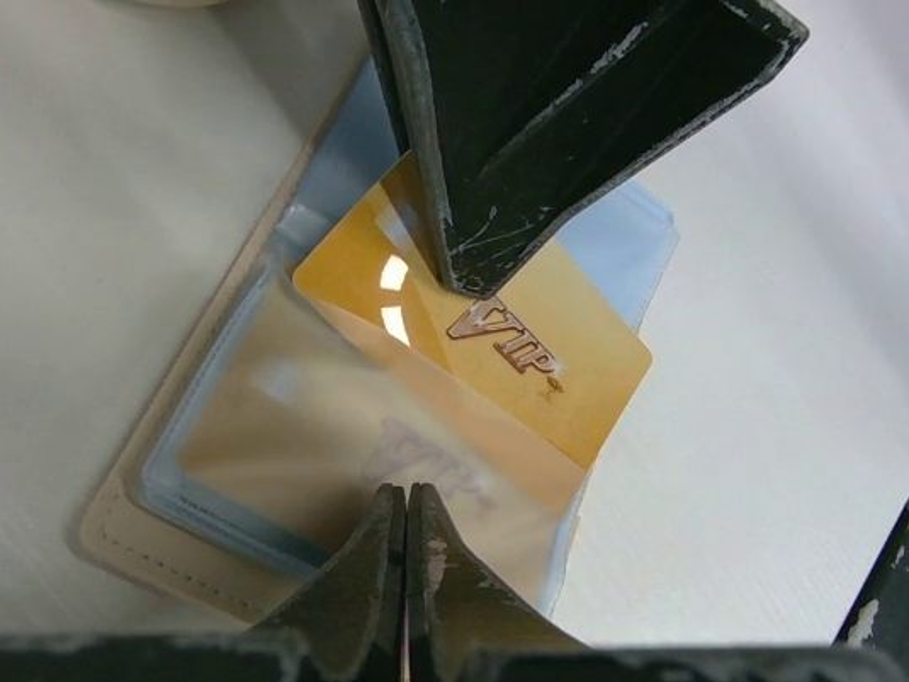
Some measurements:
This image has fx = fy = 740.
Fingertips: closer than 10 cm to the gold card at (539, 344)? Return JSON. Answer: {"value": true}
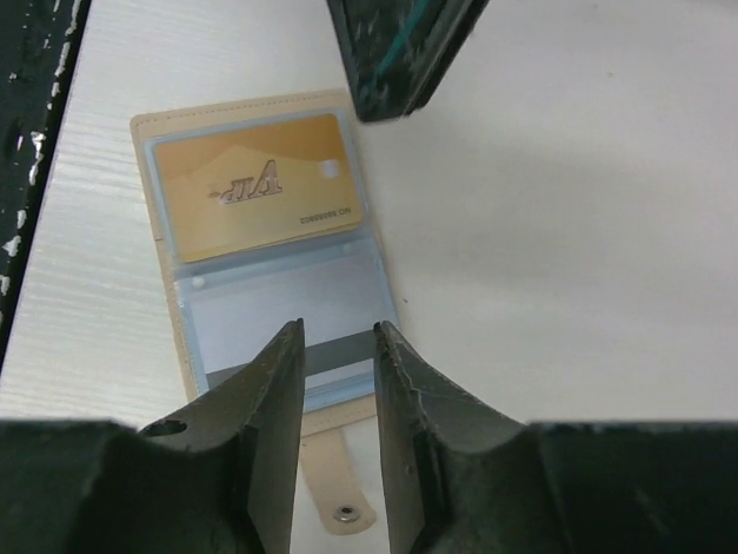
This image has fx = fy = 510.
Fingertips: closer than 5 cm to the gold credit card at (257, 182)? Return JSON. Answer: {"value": false}
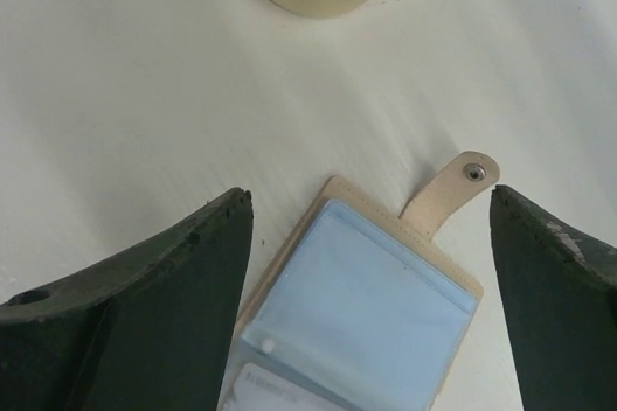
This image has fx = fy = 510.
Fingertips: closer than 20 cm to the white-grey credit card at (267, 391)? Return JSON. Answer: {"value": true}
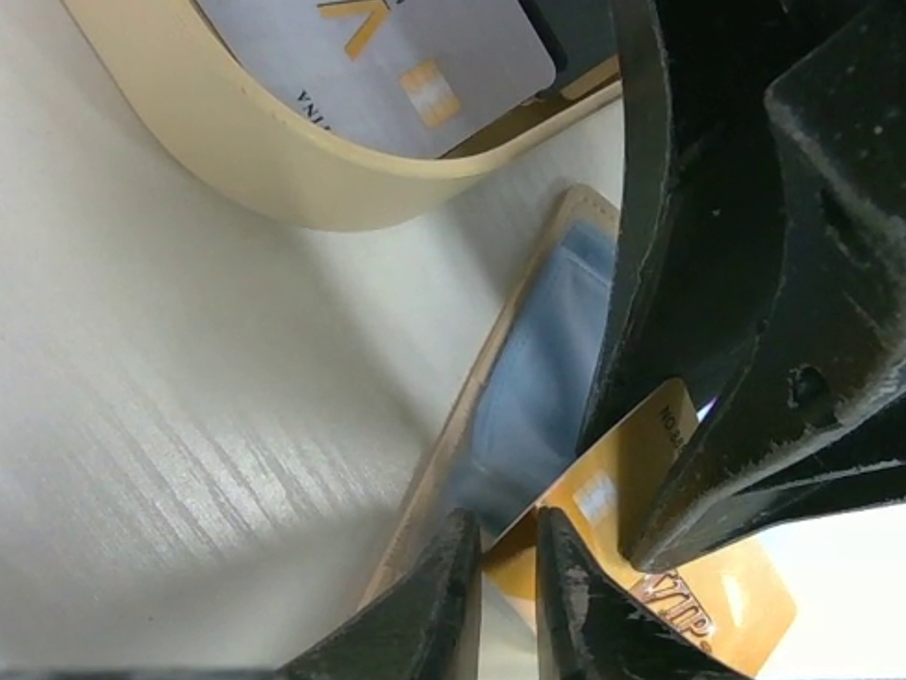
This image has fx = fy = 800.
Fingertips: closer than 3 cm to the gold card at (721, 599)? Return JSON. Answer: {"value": false}
